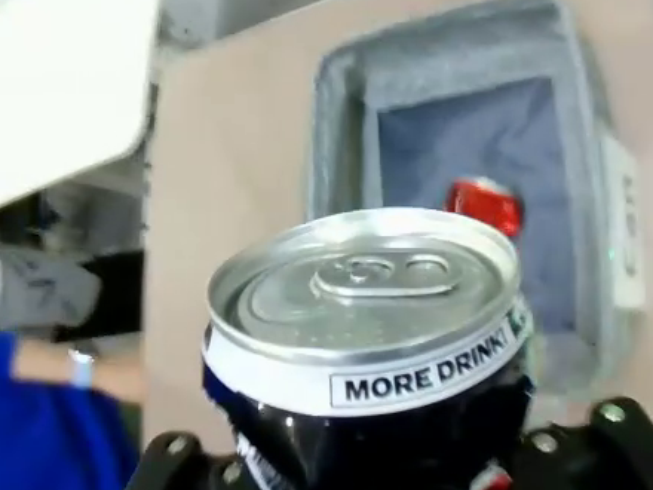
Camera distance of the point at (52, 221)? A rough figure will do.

212 centimeters

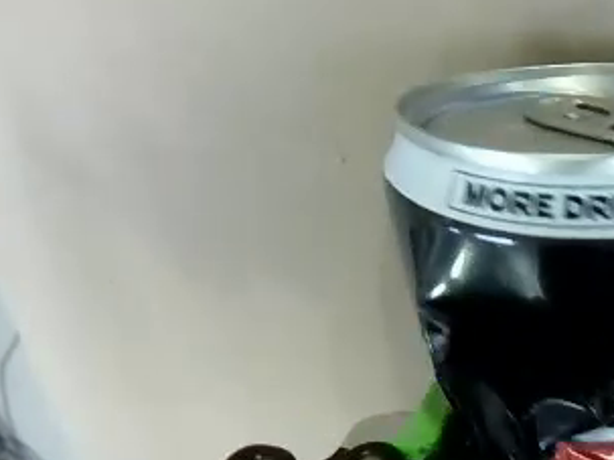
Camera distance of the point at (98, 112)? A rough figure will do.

16 centimeters

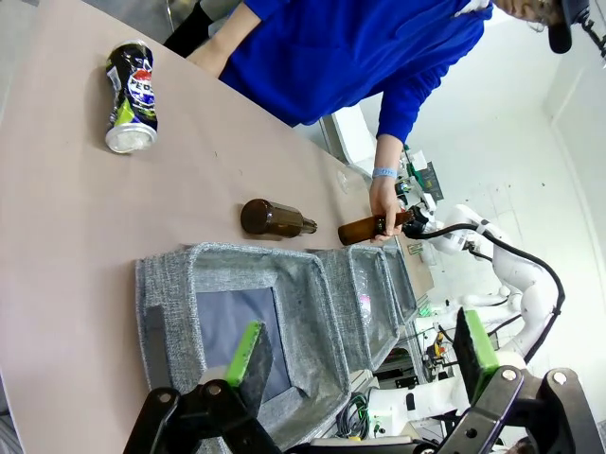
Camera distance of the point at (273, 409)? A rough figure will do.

42 centimeters

